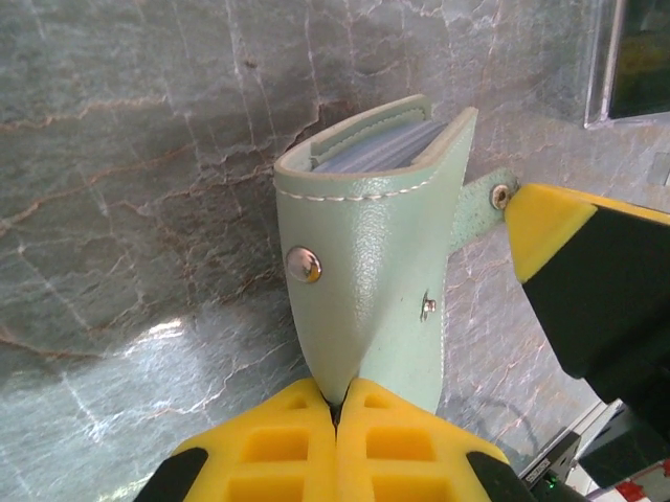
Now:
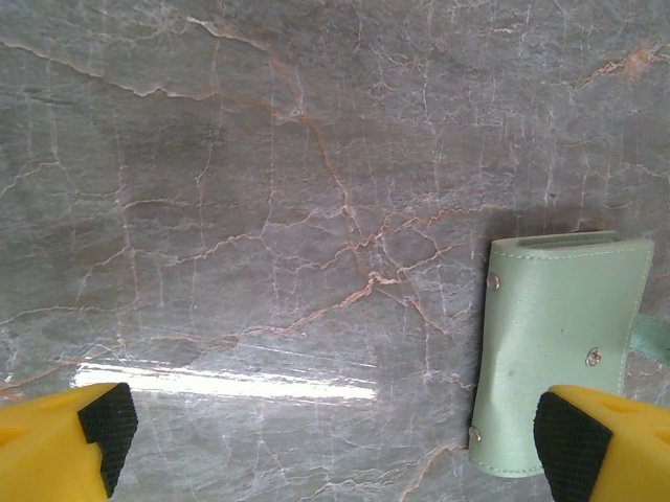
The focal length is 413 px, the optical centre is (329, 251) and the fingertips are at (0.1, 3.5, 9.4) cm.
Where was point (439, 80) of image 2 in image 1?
out of view
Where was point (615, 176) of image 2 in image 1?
[363, 18]
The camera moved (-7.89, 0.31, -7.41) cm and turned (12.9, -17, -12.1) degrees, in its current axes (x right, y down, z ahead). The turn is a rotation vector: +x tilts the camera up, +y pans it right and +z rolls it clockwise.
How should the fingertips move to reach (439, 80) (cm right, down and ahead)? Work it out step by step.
Match in image 1: out of view, so can't triangulate
Estimated depth ~ 14.9 cm
Right of the camera = (x - centre x) * depth / focal length = (439 - 329) * 14.9 / 413 = 4.0 cm
Down from the camera = (y - centre y) * depth / focal length = (80 - 251) * 14.9 / 413 = -6.2 cm
Offset = (right, down, depth) - fingertips = (4.0, -6.2, 14.9) - (0.1, 3.5, 9.4) = (3.9, -9.7, 5.5) cm
Between the fingers? no
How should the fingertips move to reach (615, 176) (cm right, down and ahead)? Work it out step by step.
Match in image 1: (363, 18)
Lens distortion: small
With the camera's turn undone = (363, 18) rotated by (-12.9, 17, 12.1) degrees = (523, 139)
Parallax in x = 523 - 615 = -92 px
Pixels from centre = 523 - 329 = 194 px
Depth = (focal length * move right - pixels from centre * move ahead) / parallax = (413 * (-7.89) - 194 * (-7.41)) / (-92) = (-3258.57 - (-1437.54)) / (-92) = -1821.03 / (-92) = 19.8 cm
Right of the camera = (x - centre x) * depth / focal length = (615 - 329) * 19.8 / 413 = 13.7 cm
Down from the camera = (y - centre y) * depth / focal length = (176 - 251) * 19.8 / 413 = -3.6 cm
Offset = (right, down, depth) - fingertips = (13.7, -3.6, 19.8) - (0.1, 3.5, 9.4) = (13.6, -7.1, 10.4) cm
Between the fingers? no
